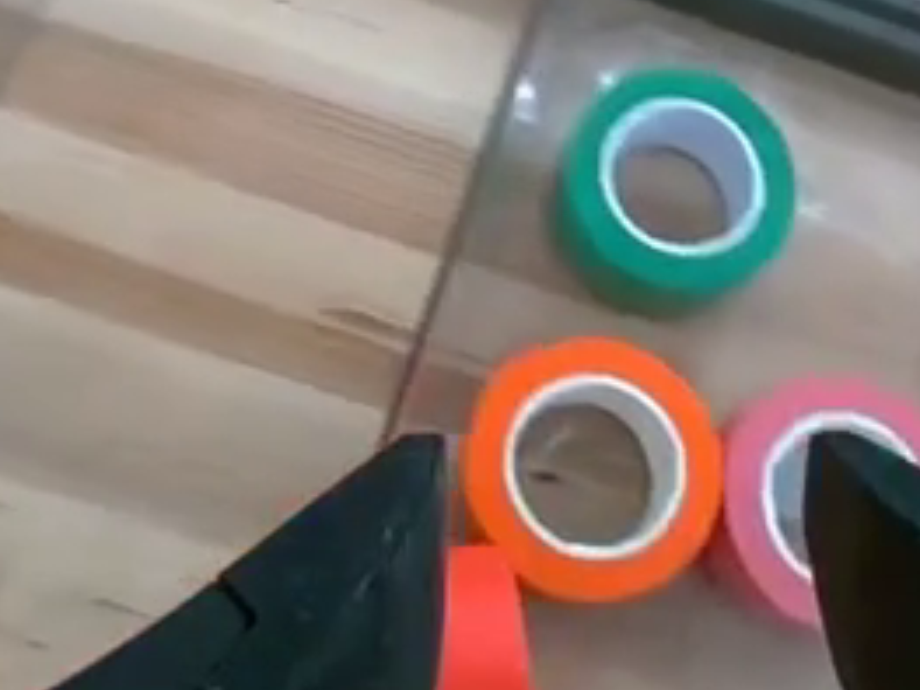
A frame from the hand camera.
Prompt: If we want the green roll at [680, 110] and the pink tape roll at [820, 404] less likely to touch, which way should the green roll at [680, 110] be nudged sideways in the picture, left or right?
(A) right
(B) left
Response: B

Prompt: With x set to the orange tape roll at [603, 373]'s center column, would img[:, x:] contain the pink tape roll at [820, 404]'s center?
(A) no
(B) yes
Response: B

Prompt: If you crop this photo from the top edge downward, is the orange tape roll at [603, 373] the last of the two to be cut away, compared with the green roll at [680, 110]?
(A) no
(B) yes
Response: B

